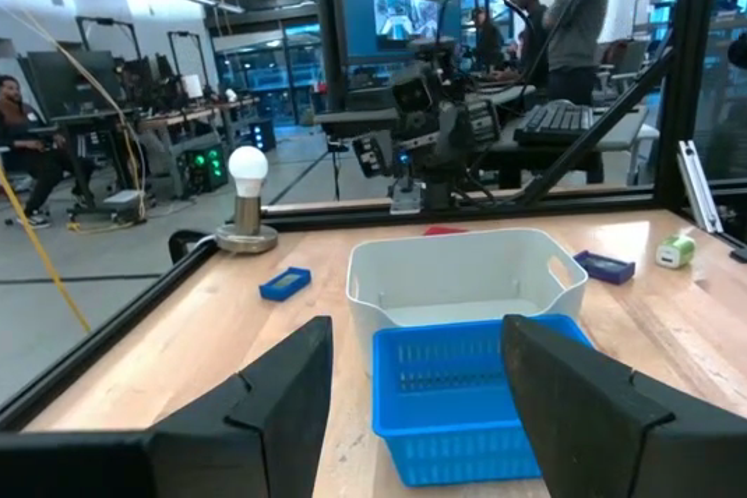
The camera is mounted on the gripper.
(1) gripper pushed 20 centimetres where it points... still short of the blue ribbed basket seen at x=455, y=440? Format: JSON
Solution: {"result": false}
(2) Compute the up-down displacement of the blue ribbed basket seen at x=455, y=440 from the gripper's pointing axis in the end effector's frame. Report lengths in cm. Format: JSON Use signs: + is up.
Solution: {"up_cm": -13.1}
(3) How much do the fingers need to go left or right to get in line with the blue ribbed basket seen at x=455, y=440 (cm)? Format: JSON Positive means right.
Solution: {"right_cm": 3.6}
